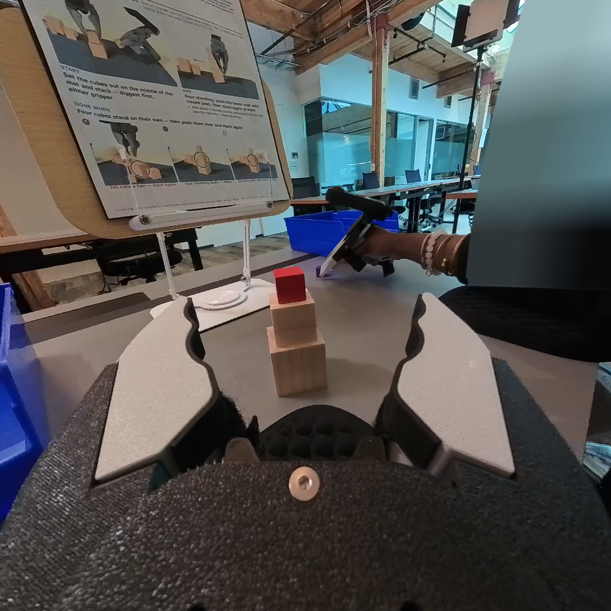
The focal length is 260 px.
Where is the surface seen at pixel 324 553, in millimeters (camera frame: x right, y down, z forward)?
(3, 40, 41)

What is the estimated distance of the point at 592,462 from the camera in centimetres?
16.1

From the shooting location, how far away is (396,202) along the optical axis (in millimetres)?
4038

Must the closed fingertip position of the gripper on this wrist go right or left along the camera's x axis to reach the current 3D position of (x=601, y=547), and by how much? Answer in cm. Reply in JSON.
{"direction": "right", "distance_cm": 5.1}

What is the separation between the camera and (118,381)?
77 millimetres

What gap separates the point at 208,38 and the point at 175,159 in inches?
7.76

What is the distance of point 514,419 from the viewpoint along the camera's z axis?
6.4 cm

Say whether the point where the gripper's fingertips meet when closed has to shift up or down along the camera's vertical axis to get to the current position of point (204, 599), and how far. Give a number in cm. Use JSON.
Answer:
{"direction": "down", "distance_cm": 5.1}

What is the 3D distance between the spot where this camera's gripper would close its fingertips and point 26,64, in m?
0.397

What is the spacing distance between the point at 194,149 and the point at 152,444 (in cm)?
42.3

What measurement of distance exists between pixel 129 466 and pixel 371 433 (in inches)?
6.41

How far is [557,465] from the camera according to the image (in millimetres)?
56

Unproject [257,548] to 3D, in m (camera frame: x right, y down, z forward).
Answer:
(-0.008, 0.040, 0.042)

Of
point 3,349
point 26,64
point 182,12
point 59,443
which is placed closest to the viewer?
point 59,443

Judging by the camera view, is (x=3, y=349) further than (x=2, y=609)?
Yes

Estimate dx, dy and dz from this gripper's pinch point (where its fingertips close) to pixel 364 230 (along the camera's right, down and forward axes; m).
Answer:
(0.112, -0.133, 0.339)

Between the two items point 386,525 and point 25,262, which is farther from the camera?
point 25,262

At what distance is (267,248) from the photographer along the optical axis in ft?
14.314

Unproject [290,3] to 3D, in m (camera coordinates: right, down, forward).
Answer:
(-0.234, -4.589, 3.894)

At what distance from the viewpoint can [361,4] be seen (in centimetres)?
380.9

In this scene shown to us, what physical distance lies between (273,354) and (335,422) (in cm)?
7.6

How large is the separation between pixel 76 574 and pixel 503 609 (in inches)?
2.60

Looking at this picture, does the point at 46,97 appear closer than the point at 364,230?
Yes

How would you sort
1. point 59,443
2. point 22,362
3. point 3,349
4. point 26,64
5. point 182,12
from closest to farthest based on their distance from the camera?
point 59,443 → point 3,349 → point 22,362 → point 26,64 → point 182,12

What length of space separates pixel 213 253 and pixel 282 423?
453.7 centimetres

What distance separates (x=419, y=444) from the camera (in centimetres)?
6.5

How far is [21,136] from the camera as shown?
3.239 metres
